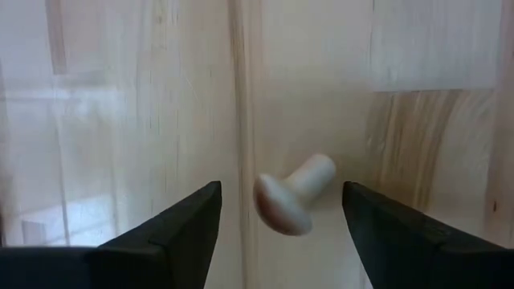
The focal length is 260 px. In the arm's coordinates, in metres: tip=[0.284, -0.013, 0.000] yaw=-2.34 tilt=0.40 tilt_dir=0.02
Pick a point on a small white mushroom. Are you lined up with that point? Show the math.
Small white mushroom: pixel (287, 200)
Where the gripper would land: (283, 192)
Offset right in the image ≈ 0.004 m
Offset up in the image ≈ 0.000 m
Image right, in the arm's axes = (cos(yaw), sin(yaw)) = (cos(-2.34), sin(-2.34)) = (-0.696, -0.718)
Image up, in the arm's axes = (-sin(yaw), cos(yaw)) = (0.718, -0.696)
Move = offset right × image right + offset up × image up = 0.004 × (-0.696, -0.718) + 0.000 × (0.718, -0.696) = (-0.003, -0.003) m
Goal = tip + move = (0.284, -0.013) + (-0.003, -0.003) = (0.281, -0.016) m
Length of the move = √((-0.003)² + (-0.003)²) = 0.004 m
Lined up (within 0.02 m)? 0.004 < 0.02, so yes
